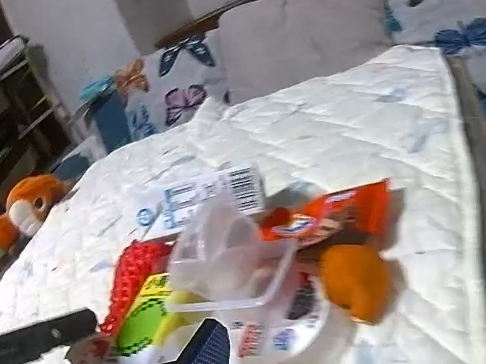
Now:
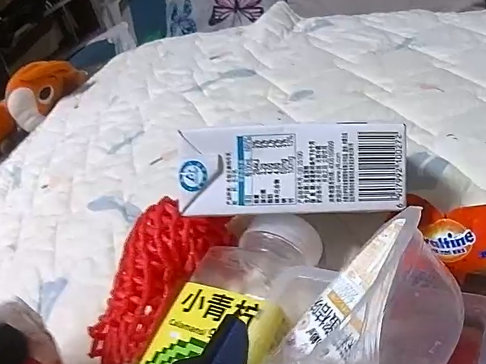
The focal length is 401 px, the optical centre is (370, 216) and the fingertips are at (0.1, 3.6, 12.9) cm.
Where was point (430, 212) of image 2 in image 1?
[286, 213]
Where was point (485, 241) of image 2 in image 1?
[316, 219]
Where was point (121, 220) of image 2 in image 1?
[113, 273]
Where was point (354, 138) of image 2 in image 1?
[227, 176]
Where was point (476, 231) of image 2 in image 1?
[313, 216]
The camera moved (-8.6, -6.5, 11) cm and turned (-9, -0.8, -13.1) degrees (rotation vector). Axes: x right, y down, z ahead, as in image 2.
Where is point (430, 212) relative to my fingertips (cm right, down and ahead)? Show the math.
Match in image 1: (286, 213)
Lens distortion: small
With the camera's turn undone = (286, 213) rotated by (9, 0.8, 13.1) degrees = (301, 131)
Shift in x = 301 − 430 = -129 px
Pixels from centre = 301 − 370 = -69 px
Depth = (focal length × move right − pixels from centre × move ahead) / shift = (401 × (-8.6) − (-69) × 11) / (-129) = (-3448.6 − (-759)) / (-129) = -2689.6 / (-129) = 20.8 cm
Right of the camera = (x − centre x) × depth / focal length = (430 − 370) × 20.8 / 401 = 3.1 cm
Down from the camera = (y − centre y) × depth / focal length = (212 − 216) × 20.8 / 401 = -0.2 cm
From the fingertips = (right, down, depth) − fingertips = (3.1, -0.2, 20.8) − (0.1, 3.6, 12.9) = (3.0, -3.8, 7.9) cm
Between the fingers? no
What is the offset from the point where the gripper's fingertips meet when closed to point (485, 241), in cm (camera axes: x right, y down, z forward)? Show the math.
Match in image 1: (316, 219)
Lens distortion: small
With the camera's turn undone = (316, 219) rotated by (9, 0.8, 13.1) degrees = (329, 144)
Shift in x = 329 − 485 = -156 px
Pixels from centre = 329 − 370 = -41 px
Depth = (focal length × move right − pixels from centre × move ahead) / shift = (401 × (-8.6) − (-41) × 11) / (-156) = (-3448.6 − (-451)) / (-156) = -2997.6 / (-156) = 19.2 cm
Right of the camera ≈ 5.7 cm
Down from the camera ≈ 1.2 cm
From the fingertips = (right, down, depth) − fingertips = (5.7, 1.2, 19.2) − (0.1, 3.6, 12.9) = (5.6, -2.4, 6.3) cm
Between the fingers? no
